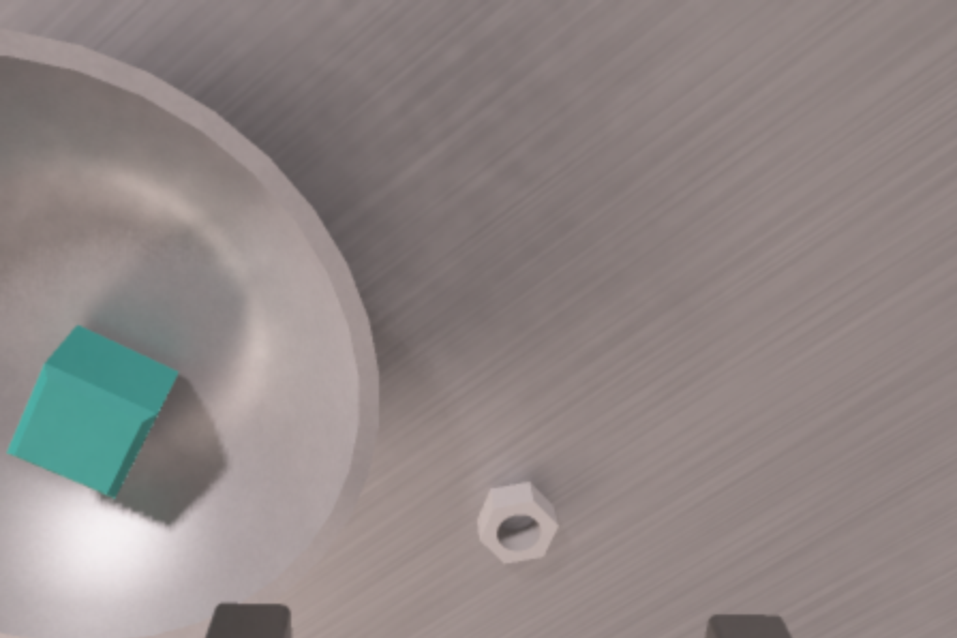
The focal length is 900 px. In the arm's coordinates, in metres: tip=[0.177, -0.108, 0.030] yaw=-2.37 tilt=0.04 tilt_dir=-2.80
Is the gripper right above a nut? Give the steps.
Nut: pixel (517, 538)
Going straight down, the gripper lands at: (476, 468)
Error right in the image ≈ 0.008 m
Error up in the image ≈ -0.015 m
Image right, in the arm's axes = (cos(yaw), sin(yaw)) = (cos(-2.37), sin(-2.37)) = (-0.717, -0.697)
Image up, in the arm's axes = (-sin(yaw), cos(yaw)) = (0.697, -0.717)
Move = error right × image right + error up × image up = 0.008 × (-0.717, -0.697) + (-0.015) × (0.697, -0.717) = (-0.016, 0.005) m
New position = tip + move = (0.177, -0.108) + (-0.016, 0.005) = (0.161, -0.103) m
Distance to move = √((-0.016)² + 0.005²) = 0.017 m
Lined up (within 0.02 m)? 0.017 < 0.02, so yes
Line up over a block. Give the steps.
Block: pixel (90, 412)
Going straight down, the gripper lands at: (476, 468)
Error right in the image ≈ -0.061 m
Error up in the image ≈ 0.023 m
Image right, in the arm's axes = (cos(yaw), sin(yaw)) = (cos(-2.37), sin(-2.37)) = (-0.717, -0.697)
Image up, in the arm's axes = (-sin(yaw), cos(yaw)) = (0.697, -0.717)
Move = error right × image right + error up × image up = -0.061 × (-0.717, -0.697) + 0.023 × (0.697, -0.717) = (0.060, 0.026) m
New position = tip + move = (0.177, -0.108) + (0.060, 0.026) = (0.237, -0.082) m
Distance to move = √(0.060² + 0.026²) = 0.065 m
Lined up to begin with (within 0.02 m)? 0.065 ≥ 0.02, so no
